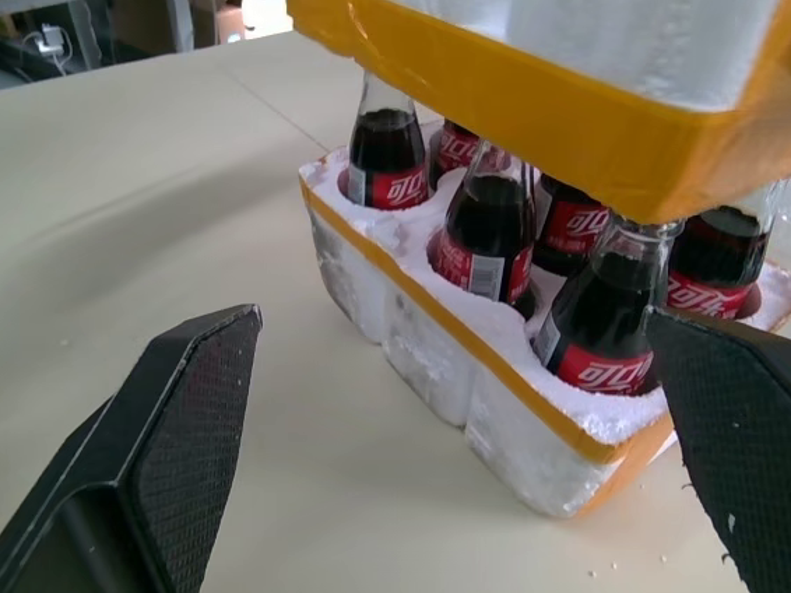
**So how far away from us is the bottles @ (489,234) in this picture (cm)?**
The depth is 26.6 cm.

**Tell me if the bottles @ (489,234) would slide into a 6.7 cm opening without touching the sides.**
Yes

